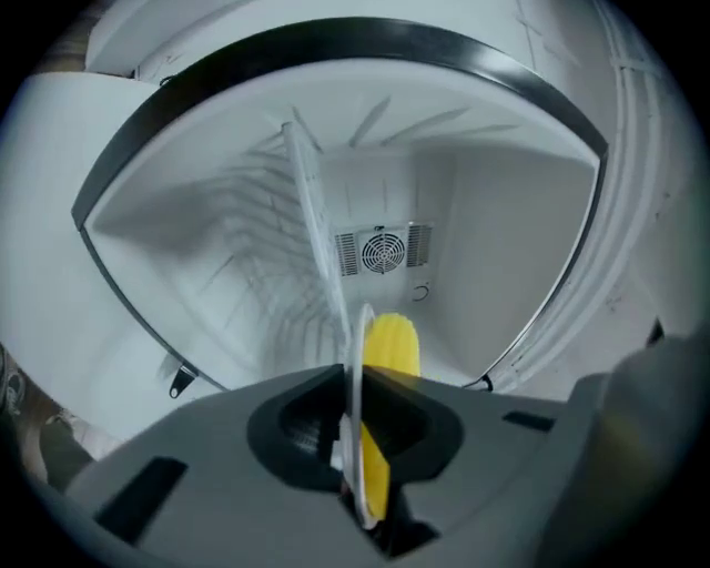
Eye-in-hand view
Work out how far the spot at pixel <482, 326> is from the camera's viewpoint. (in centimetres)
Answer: 23
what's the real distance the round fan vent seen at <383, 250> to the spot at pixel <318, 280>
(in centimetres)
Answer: 14
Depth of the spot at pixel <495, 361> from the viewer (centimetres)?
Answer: 21
